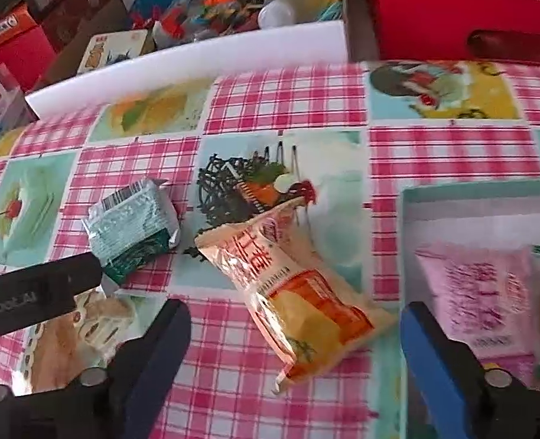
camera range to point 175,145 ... 28 centimeters
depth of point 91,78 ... 35 centimeters
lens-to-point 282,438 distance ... 16 centimeters
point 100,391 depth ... 7 centimeters
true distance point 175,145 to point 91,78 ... 18 centimeters
